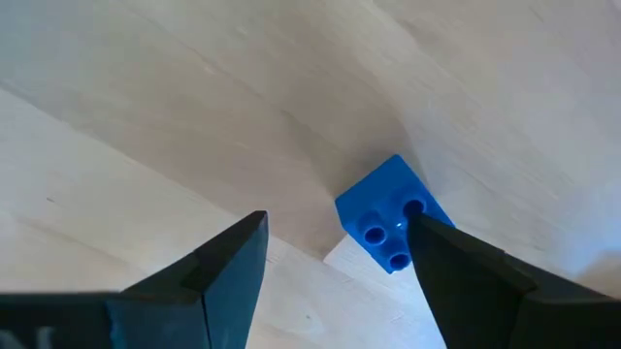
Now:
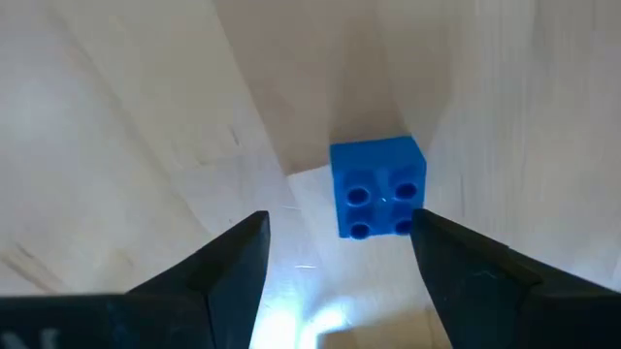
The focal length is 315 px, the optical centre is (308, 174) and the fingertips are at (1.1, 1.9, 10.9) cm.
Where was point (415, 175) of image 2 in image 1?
[414, 190]
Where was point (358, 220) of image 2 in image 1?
[392, 253]
